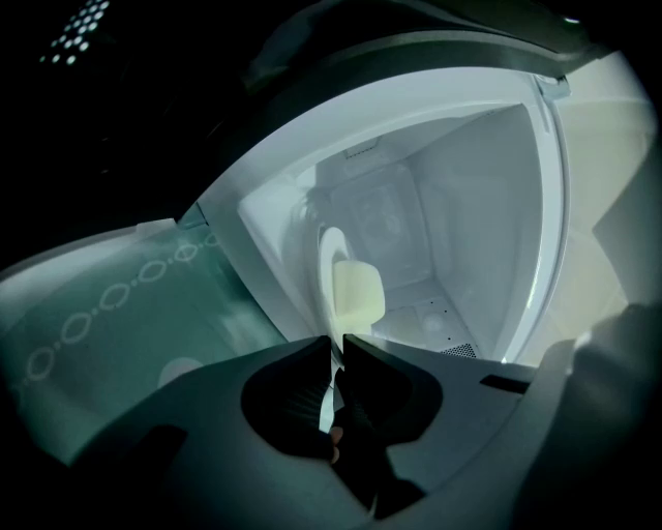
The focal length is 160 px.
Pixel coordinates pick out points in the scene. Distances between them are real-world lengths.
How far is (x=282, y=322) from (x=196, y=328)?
0.063 m

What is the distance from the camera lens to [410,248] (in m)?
0.338

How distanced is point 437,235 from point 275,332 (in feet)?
1.046

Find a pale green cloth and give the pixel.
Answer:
(93, 311)

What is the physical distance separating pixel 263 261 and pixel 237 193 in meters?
0.044

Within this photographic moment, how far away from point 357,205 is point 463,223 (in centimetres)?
19.9

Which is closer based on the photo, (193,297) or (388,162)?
(193,297)

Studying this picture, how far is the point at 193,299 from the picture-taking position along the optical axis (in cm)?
8.0

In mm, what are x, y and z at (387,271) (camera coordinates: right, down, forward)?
(138, 23, 371)

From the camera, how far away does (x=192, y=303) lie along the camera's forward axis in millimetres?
78

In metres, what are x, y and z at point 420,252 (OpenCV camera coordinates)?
(0.207, -0.024, 0.334)

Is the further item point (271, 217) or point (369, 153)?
point (369, 153)

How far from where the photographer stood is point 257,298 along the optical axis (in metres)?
0.110

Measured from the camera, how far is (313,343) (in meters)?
0.090

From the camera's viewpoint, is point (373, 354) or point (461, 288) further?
point (461, 288)

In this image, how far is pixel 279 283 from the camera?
3.99 inches

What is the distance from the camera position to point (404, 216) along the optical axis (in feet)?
1.018

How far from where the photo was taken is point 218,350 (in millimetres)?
85

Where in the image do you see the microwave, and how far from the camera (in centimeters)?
(465, 207), 16.8 centimeters
